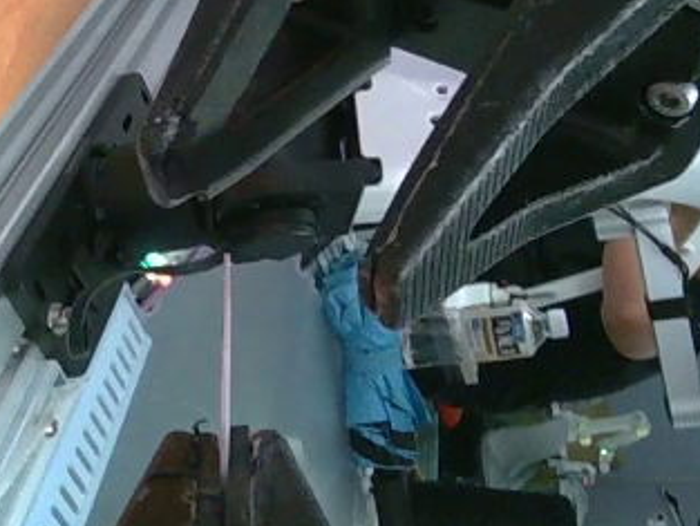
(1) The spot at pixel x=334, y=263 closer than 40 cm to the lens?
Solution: No.
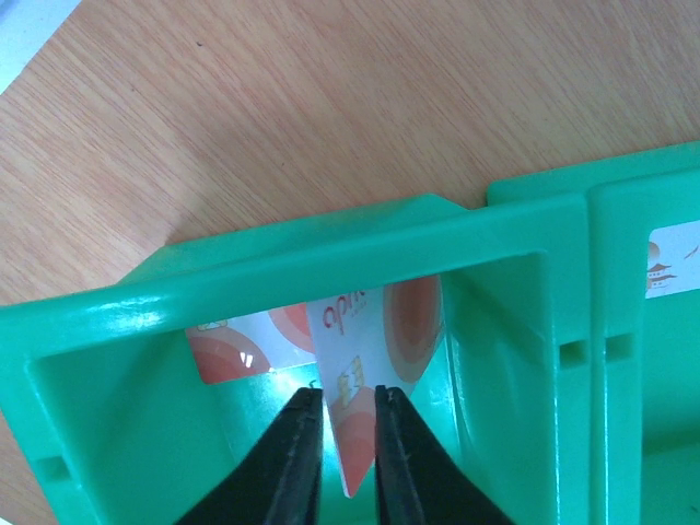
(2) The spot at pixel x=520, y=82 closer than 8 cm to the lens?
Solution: No.
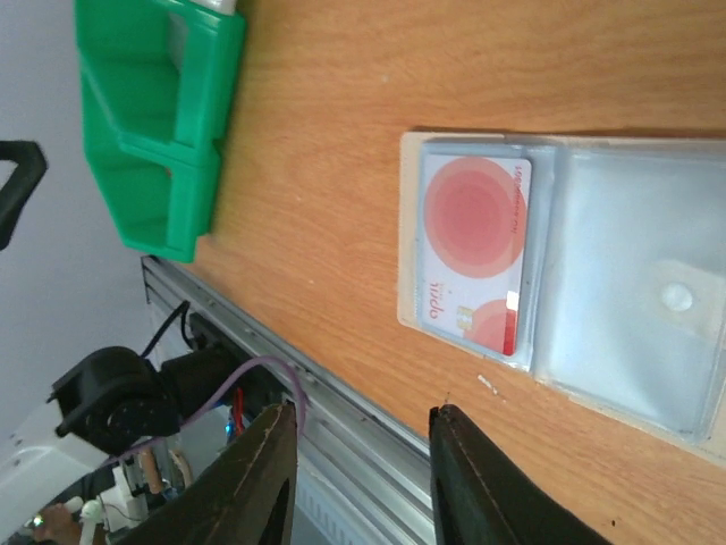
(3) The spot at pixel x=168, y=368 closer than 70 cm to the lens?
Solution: Yes.
